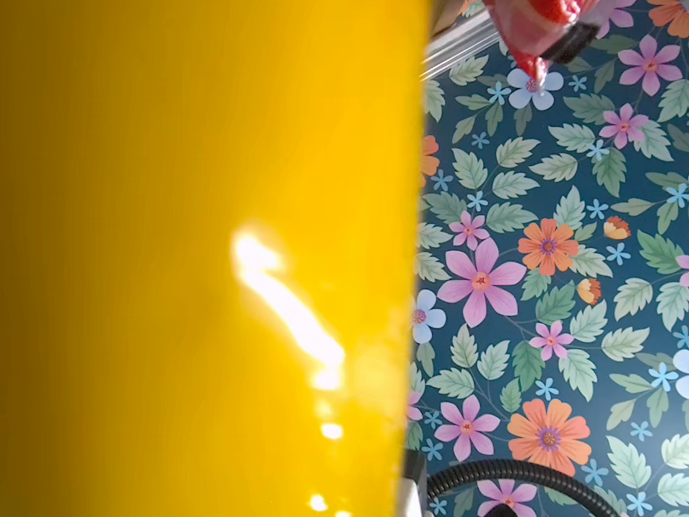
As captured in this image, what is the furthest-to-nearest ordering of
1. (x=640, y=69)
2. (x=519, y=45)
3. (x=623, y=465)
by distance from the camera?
(x=640, y=69) → (x=623, y=465) → (x=519, y=45)

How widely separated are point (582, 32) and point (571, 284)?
663 millimetres

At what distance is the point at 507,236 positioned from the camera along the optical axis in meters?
0.768

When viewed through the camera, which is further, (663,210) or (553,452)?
(663,210)

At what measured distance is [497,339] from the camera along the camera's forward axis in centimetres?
74.0

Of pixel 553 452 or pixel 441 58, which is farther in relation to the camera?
pixel 441 58

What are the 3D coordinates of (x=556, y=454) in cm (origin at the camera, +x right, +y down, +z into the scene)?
(33.3, 29.8, 70.5)

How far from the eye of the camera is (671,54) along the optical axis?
0.803m

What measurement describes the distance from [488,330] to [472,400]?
115 mm

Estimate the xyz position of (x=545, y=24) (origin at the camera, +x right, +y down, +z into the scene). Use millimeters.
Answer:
(65, -72, 158)

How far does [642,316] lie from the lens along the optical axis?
0.732 metres

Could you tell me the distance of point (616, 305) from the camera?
0.738m

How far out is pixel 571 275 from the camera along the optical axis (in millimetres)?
749

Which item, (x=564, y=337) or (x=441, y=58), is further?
(x=441, y=58)

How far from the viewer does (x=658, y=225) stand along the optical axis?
755mm

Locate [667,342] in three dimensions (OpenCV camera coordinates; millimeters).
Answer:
(493, 127, 723)

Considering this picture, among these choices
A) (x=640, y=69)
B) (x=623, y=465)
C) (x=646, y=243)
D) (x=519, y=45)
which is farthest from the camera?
(x=640, y=69)

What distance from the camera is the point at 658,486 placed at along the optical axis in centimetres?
68.9

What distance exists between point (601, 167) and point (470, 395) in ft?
1.366

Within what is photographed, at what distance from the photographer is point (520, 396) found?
0.722 metres

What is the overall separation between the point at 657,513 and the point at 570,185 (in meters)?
0.494

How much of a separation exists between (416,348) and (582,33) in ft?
2.060

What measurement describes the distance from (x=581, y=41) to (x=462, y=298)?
2.027 feet
